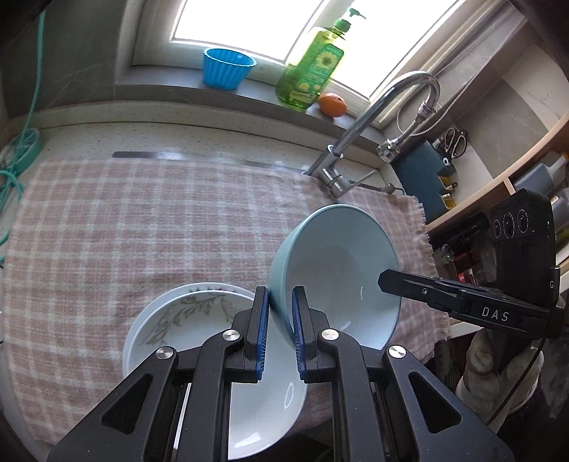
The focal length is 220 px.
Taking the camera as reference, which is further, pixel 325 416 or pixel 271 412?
pixel 325 416

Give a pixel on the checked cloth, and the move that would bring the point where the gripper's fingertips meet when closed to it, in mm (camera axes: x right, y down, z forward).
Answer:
(142, 213), offset (-184, -65, 119)

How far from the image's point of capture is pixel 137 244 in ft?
0.76

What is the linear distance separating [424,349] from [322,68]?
2.205 feet

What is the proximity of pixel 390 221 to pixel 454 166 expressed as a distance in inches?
13.73

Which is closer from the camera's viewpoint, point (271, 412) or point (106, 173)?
point (271, 412)

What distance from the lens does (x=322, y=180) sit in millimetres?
425

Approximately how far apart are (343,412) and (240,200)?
1.033 ft

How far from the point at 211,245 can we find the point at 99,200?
0.18m

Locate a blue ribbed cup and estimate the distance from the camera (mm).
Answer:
(228, 68), 315 mm

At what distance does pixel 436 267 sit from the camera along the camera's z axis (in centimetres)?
53.6

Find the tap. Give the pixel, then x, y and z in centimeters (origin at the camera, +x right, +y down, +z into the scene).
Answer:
(373, 112), at (15.4, -20.6, 30.0)

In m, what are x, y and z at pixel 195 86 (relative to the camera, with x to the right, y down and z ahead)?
(-0.171, -0.299, 0.339)

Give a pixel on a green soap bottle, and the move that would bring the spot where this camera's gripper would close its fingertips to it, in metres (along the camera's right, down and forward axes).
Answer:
(313,64), offset (0.067, -0.389, 0.215)

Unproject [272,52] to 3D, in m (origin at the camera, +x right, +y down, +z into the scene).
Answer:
(-0.022, -0.467, 0.410)

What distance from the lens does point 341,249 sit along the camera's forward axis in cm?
16.5

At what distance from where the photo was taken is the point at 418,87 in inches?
19.00

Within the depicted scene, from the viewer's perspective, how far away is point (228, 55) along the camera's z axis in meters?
0.36

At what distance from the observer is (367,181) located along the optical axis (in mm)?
599

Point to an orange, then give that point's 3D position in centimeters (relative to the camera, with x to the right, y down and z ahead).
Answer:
(333, 105), at (13.2, -33.2, 47.4)

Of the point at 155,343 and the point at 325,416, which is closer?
the point at 155,343

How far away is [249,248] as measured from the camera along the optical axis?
0.983ft
